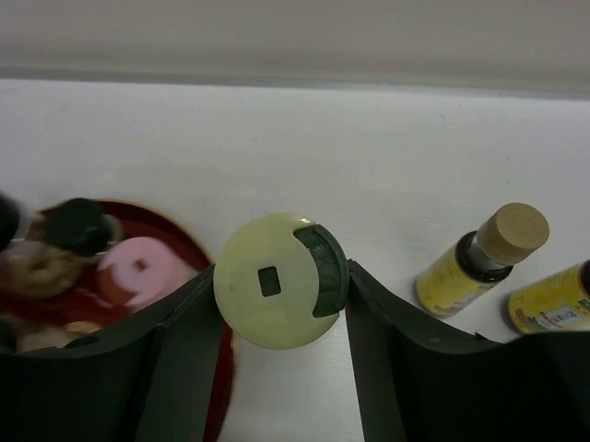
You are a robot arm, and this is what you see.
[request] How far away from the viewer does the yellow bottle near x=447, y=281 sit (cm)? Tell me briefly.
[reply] About 24.3 centimeters from the camera.
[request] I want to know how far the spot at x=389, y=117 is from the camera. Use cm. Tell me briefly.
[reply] Somewhere near 40.6 centimeters.
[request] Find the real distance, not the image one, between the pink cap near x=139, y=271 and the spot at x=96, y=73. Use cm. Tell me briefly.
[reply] It's about 35.2 centimeters.
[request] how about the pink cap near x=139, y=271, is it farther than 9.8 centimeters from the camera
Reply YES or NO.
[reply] YES.
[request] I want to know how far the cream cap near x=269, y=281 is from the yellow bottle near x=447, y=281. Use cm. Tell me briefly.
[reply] The distance is about 16.6 centimeters.
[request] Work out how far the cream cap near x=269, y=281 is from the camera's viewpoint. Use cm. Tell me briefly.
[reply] The depth is 12.1 centimeters.
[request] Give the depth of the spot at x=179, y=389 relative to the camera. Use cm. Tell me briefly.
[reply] 8.8 centimeters, roughly.
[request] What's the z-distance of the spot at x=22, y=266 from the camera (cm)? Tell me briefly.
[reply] Close to 28.7 centimeters.
